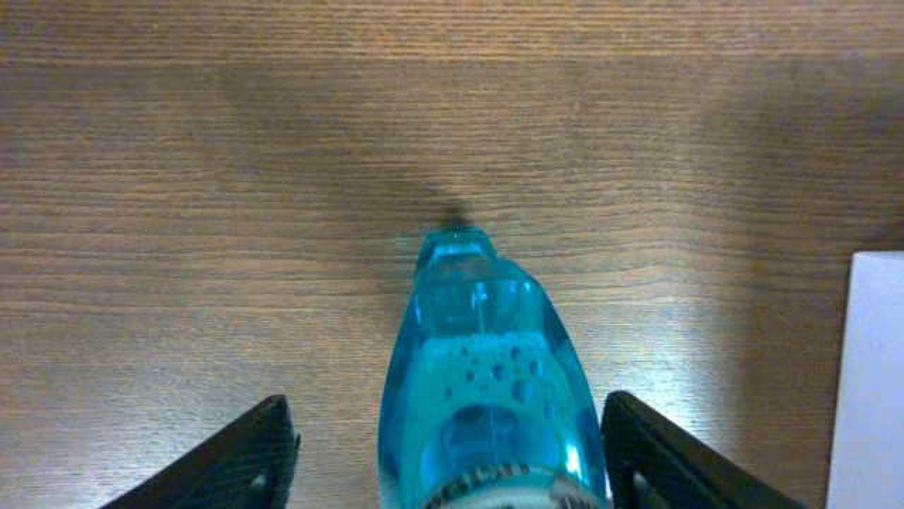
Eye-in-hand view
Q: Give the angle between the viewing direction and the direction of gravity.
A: roughly 7°
